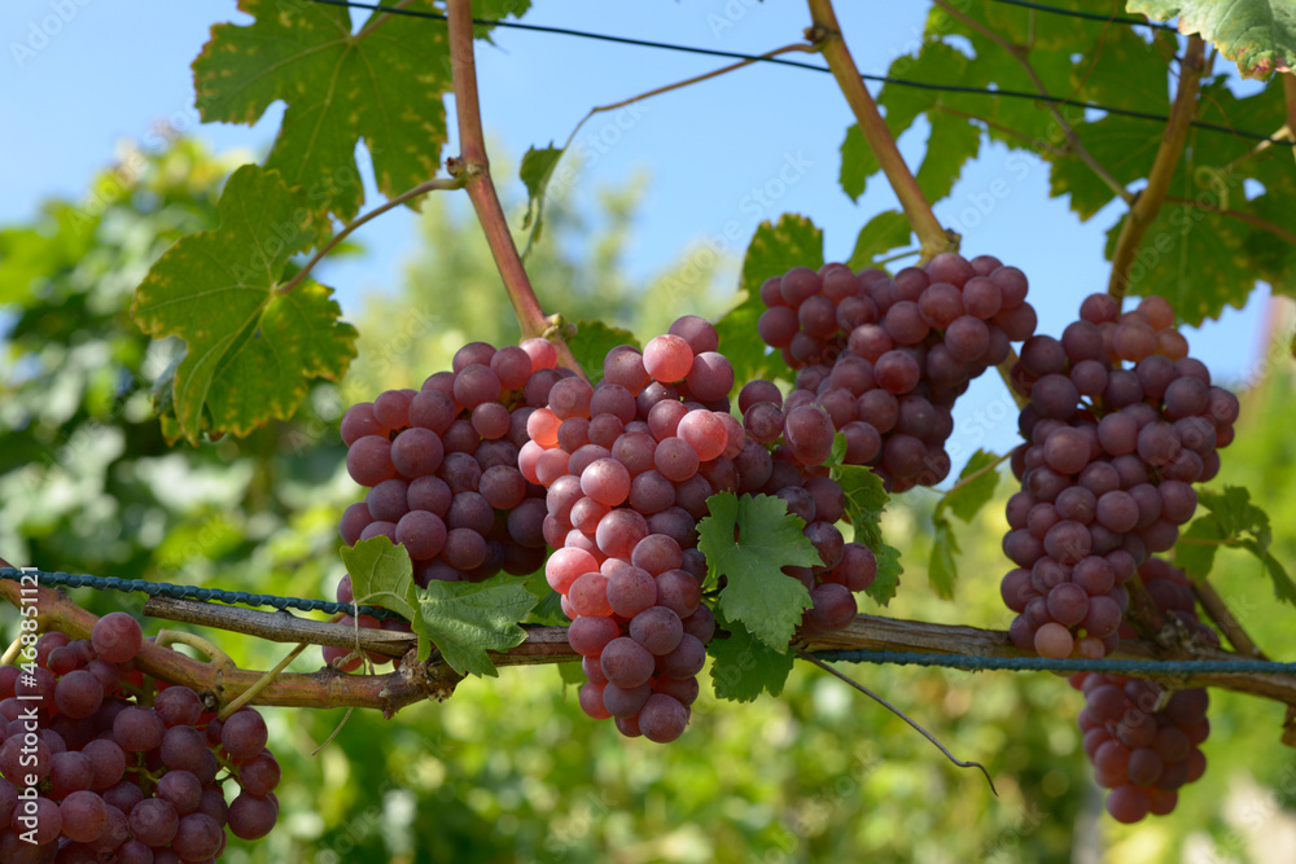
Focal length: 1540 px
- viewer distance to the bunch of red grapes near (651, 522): 47.9 cm
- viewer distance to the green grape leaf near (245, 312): 62.7 cm
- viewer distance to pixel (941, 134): 77.0 cm
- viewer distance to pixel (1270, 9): 53.0 cm
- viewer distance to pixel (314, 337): 64.0 cm
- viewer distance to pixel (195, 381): 62.5 cm
